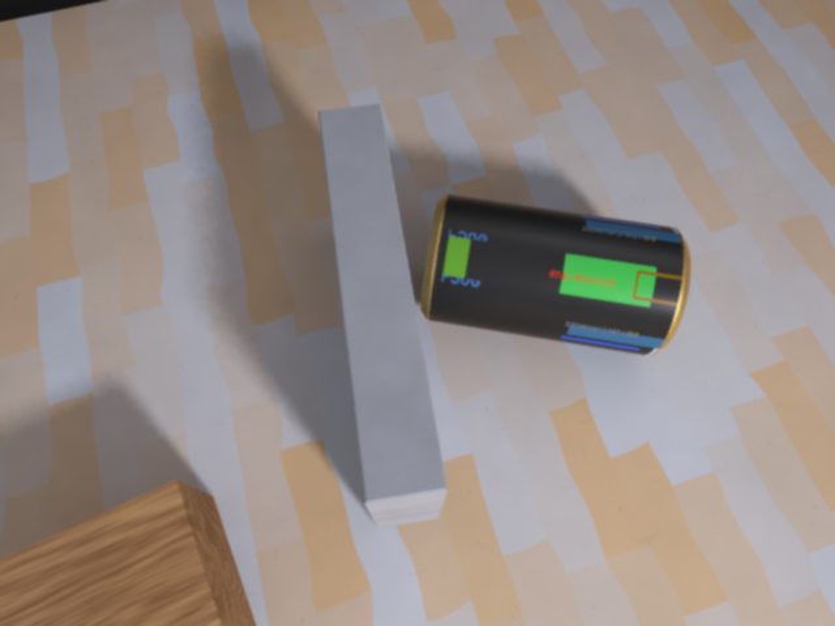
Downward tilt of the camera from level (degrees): 66
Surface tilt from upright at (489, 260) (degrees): 65
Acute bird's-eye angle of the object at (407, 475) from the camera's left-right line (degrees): 81
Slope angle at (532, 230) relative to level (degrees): 7
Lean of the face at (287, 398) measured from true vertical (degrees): 90
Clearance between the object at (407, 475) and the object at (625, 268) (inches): 0.3
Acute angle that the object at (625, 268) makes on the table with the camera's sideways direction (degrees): 10
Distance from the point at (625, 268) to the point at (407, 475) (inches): 5.6
